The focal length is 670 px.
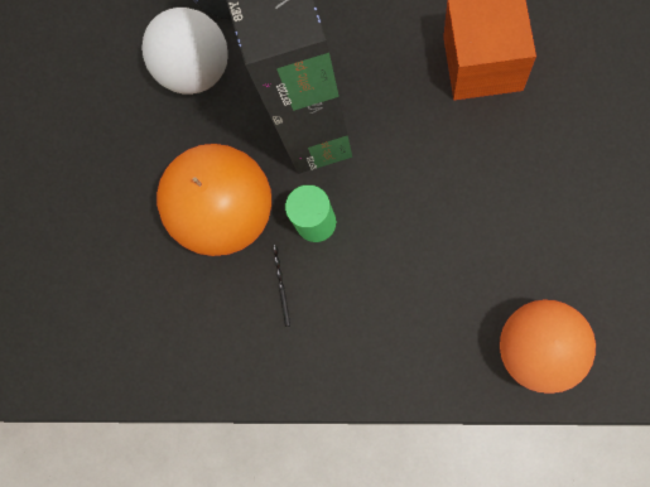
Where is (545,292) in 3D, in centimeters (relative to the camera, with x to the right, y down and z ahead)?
(14.7, 3.2, 43.6)

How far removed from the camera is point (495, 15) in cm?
43.1

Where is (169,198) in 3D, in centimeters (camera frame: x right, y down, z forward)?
(-9.4, -2.7, 41.7)

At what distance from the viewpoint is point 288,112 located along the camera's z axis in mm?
381

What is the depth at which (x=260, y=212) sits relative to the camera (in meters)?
0.426

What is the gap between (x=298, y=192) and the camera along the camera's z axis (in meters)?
0.429

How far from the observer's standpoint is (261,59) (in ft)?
1.056

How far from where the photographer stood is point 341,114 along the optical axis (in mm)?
401

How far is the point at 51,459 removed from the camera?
1253 mm

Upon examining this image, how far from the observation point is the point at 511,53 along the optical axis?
1.391 ft

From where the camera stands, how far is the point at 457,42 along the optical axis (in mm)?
430

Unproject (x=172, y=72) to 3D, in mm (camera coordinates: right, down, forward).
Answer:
(-100, -113, 455)
